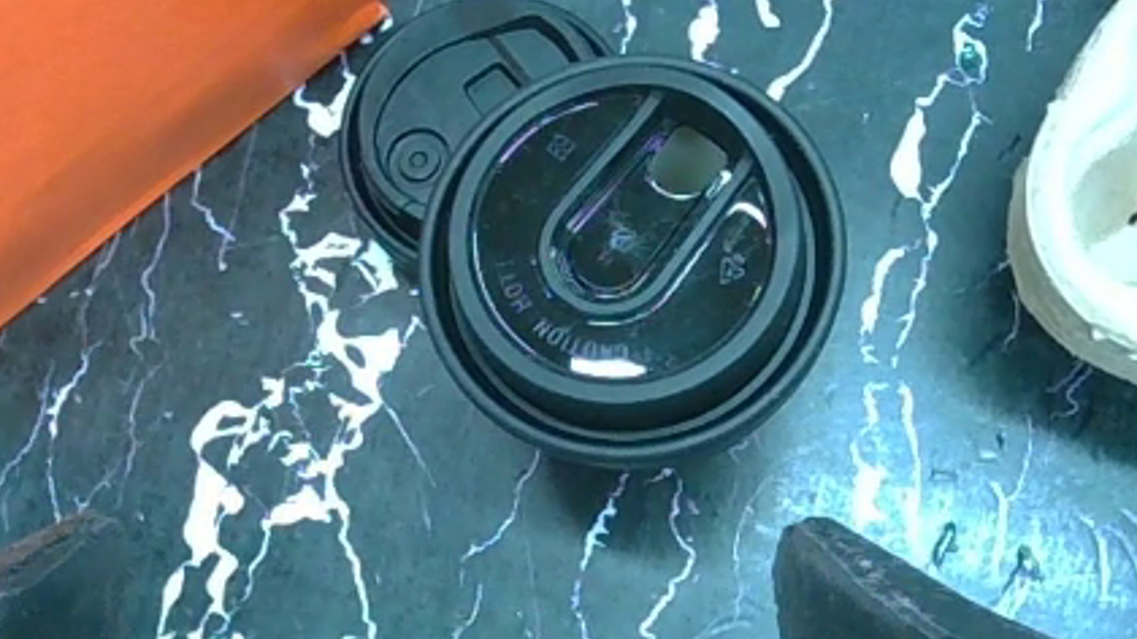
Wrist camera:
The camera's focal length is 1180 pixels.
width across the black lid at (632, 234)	0.09 meters.
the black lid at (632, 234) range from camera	0.24 meters.
